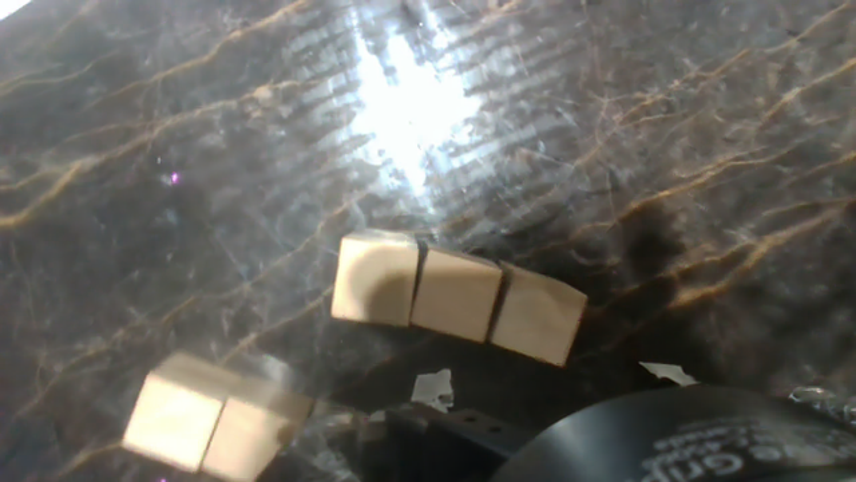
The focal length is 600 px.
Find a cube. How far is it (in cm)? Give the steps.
Pixel: (542, 308)
Opposite edges: (521, 352), (546, 277)
Apparent size = √((546 - 521)² + (352 - 277)²) = 79 px
True size ≈ 3.1 cm
Depth = focal length × true size / apparent size = 600 × 3.1 / 79 = 23.5 cm
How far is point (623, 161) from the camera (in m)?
0.262
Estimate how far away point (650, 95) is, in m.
0.261
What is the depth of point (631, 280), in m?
0.266
